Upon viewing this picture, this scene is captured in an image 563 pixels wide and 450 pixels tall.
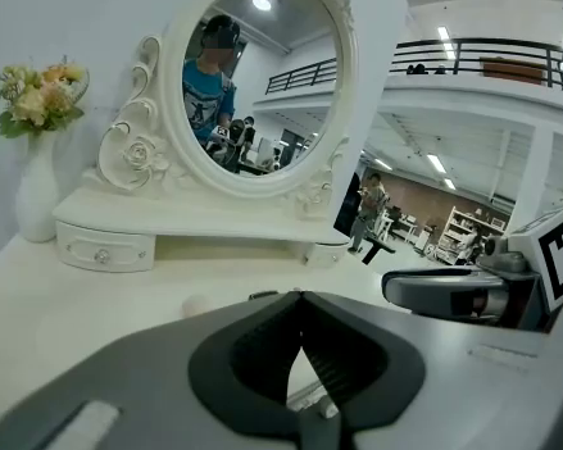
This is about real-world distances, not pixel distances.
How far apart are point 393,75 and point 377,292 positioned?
3.168m

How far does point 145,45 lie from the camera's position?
0.766 feet

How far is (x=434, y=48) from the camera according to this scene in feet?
5.421

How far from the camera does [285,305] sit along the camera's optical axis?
9.7 cm

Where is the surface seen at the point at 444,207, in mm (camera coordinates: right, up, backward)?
(4467, 388, -4302)

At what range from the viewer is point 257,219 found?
0.521 meters

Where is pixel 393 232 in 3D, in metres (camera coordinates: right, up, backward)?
(3.154, -0.276, -5.018)

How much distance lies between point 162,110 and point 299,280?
48.8 centimetres

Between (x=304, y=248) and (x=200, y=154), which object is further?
(x=304, y=248)

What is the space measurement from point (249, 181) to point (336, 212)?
1.434 feet

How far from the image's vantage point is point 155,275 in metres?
0.329

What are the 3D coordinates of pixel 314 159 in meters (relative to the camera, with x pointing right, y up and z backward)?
(0.102, 0.202, -0.570)

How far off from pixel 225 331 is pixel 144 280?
1.067 feet

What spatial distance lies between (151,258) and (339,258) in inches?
19.53

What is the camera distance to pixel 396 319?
0.237 feet

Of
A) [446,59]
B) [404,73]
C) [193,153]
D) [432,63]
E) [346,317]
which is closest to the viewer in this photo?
[346,317]

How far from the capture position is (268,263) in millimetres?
515

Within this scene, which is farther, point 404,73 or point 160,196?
point 404,73

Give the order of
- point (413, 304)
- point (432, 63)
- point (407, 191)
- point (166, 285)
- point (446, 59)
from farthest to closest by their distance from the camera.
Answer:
point (407, 191) > point (432, 63) > point (446, 59) > point (166, 285) > point (413, 304)

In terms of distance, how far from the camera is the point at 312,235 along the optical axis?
552 millimetres

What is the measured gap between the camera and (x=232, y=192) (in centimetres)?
47.3

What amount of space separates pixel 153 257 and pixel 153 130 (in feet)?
0.811

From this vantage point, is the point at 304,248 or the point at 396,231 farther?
the point at 396,231
